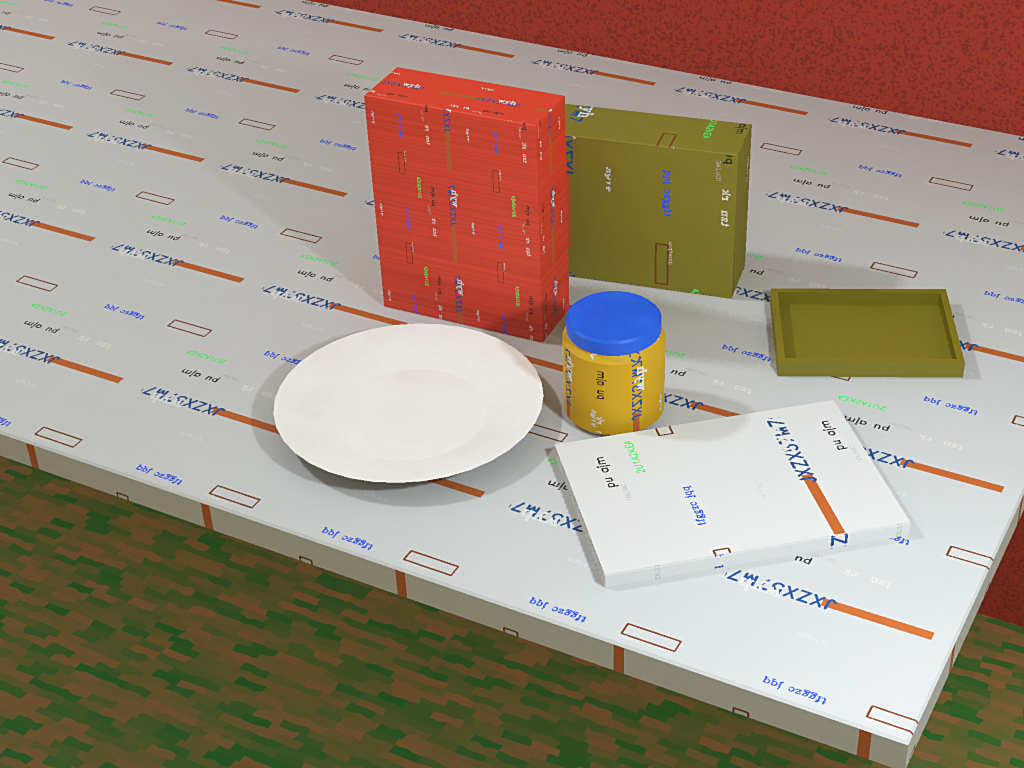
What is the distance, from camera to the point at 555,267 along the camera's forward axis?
1534 millimetres

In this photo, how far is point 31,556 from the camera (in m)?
2.374

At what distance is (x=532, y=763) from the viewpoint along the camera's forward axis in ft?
6.672

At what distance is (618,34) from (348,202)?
43.7 centimetres

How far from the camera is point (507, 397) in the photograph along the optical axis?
1.463 m

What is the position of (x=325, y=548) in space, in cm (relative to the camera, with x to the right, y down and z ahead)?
(-14.5, 12.8, 133.6)

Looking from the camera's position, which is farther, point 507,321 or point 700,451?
point 507,321

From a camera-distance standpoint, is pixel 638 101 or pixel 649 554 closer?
pixel 649 554

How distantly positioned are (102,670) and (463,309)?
2.941ft

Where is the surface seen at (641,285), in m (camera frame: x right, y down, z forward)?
(0.122, -0.093, 1.617)

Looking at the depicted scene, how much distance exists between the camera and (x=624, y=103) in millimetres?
1932

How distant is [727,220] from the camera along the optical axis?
1.548 meters

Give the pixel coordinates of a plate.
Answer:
(408, 403)

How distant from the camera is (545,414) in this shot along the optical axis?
4.787 feet

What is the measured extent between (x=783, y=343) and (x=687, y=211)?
5.86 inches

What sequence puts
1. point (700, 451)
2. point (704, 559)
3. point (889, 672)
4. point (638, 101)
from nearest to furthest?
1. point (889, 672)
2. point (704, 559)
3. point (700, 451)
4. point (638, 101)

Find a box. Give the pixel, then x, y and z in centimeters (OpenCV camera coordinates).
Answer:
[657,199], at (13.2, -16.8, 155.8)

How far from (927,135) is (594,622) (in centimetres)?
83.4

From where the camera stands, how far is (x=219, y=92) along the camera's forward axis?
1.995 metres
